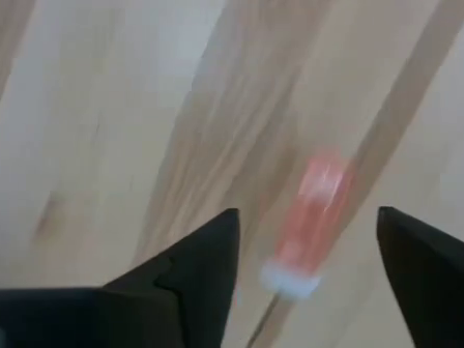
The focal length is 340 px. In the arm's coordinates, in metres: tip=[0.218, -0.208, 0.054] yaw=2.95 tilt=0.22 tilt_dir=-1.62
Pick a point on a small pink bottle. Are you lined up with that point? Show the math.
Small pink bottle: at (308, 224)
Where the gripper would land: (302, 186)
Gap right in the picture ≈ 0.003 m
Gap up in the picture ≈ -0.020 m
Picture right, in the arm's axes = (cos(yaw), sin(yaw)) = (cos(2.95), sin(2.95)) = (-0.982, 0.190)
Picture up, in the arm's axes = (-sin(yaw), cos(yaw)) = (-0.190, -0.982)
Move = gap right * picture right + gap up * picture up = 0.003 * (-0.982, 0.190) + (-0.020) * (-0.190, -0.982) = (0.001, 0.020) m
New position = tip + move = (0.218, -0.208) + (0.001, 0.020) = (0.219, -0.188) m
Distance to move = sqrt(0.001^2 + 0.020^2) = 0.02002 m
Lined up (within 0.02 m)? 0.02002 >= 0.02, so no
